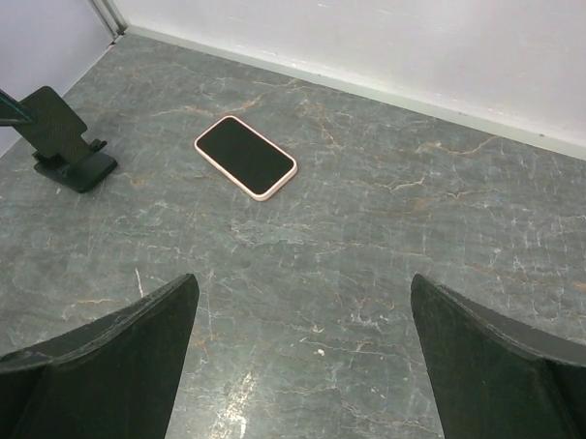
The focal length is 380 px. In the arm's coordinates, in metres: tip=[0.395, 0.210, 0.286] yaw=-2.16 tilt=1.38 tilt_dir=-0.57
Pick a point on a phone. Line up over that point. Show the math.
Phone: pixel (250, 160)
Where the gripper would land: (340, 383)
Gap right in the image ≈ -0.106 m
Gap up in the image ≈ 0.285 m
Image right, in the arm's axes = (cos(yaw), sin(yaw)) = (cos(-2.16), sin(-2.16)) = (-0.556, -0.831)
Image up, in the arm's axes = (-sin(yaw), cos(yaw)) = (0.831, -0.556)
Move = gap right · image right + gap up · image up = -0.106 · (-0.556, -0.831) + 0.285 · (0.831, -0.556) = (0.296, -0.070) m
Target = tip + move = (0.395, 0.210) + (0.296, -0.070) = (0.691, 0.140) m
Distance to move = √(0.296² + (-0.070)²) = 0.304 m
Lined up to begin with (within 0.02 m)? 0.304 ≥ 0.02, so no
